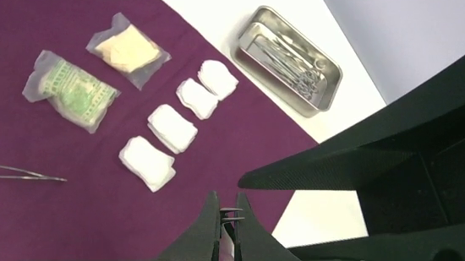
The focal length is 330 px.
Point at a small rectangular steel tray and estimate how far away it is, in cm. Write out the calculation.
Location: (270, 48)
Opposite edges: (243, 27), (332, 99)
Apparent size = √((332 - 243)² + (99 - 27)²) = 114 px
True size ≈ 24.6 cm
Distance = focal length × true size / apparent size = 330 × 24.6 / 114 = 71.2 cm
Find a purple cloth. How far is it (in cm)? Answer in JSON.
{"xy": [49, 2], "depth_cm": 53.0}
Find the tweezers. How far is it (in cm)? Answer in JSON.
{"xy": [30, 175], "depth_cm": 43.2}
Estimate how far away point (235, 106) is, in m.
0.62
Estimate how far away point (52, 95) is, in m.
0.46
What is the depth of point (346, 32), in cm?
94.3
